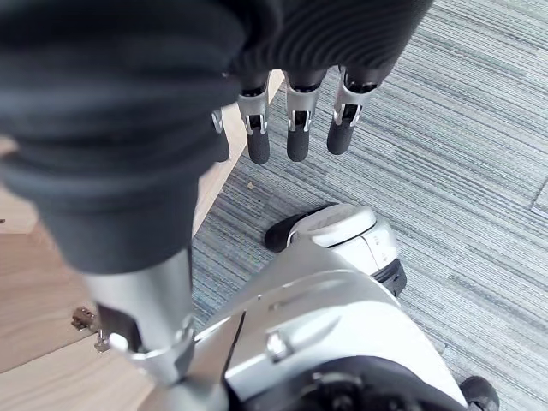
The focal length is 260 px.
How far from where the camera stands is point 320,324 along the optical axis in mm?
111

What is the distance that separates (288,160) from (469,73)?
0.416 m

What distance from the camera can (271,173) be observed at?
61.9 cm

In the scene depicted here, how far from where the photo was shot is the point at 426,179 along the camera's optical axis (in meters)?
0.546

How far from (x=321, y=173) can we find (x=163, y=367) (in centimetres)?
55.7

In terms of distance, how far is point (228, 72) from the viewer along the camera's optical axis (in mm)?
48

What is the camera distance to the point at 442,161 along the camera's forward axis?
0.541 m

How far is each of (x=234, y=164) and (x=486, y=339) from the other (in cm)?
64.6

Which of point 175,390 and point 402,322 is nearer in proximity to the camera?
point 175,390

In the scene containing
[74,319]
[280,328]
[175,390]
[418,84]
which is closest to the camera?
[175,390]

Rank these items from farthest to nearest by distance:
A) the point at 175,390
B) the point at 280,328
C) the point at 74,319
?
the point at 74,319 > the point at 280,328 > the point at 175,390

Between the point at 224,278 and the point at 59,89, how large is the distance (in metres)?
0.622

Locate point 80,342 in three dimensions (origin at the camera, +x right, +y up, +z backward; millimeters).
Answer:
(-317, -220, -448)

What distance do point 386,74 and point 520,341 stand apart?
0.652 m

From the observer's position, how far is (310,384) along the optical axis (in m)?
0.096

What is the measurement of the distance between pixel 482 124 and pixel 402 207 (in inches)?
9.12

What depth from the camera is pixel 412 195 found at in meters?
0.550

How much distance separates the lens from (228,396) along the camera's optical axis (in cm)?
9.4

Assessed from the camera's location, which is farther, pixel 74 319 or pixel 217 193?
pixel 217 193

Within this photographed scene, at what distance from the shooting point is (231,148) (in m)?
0.613

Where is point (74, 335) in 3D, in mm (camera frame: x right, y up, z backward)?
(-333, -210, -455)

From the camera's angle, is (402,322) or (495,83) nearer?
(402,322)

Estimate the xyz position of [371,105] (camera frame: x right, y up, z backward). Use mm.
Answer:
(235, 244, -577)
